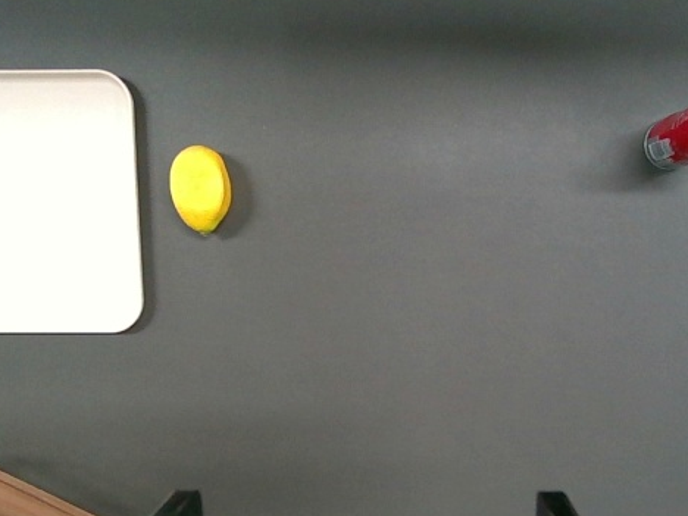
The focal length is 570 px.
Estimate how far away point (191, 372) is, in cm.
61.4
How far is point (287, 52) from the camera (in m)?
0.584
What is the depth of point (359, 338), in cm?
61.2
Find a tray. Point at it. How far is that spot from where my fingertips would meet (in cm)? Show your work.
Where the fingertips would meet: pixel (363, 502), depth ≈ 15.5 cm
Tray: pixel (31, 233), depth ≈ 59.6 cm
Ahead = object depth − fingertip depth = 59.6 − 15.5 = 44.1 cm
Right of the fingertips ≈ -38.0 cm
Down from the fingertips ≈ -13.3 cm
Total distance = √(ahead² + right² + down²) = √(44.1² + (-38.0)² + (-13.3)²) = 59.7 cm
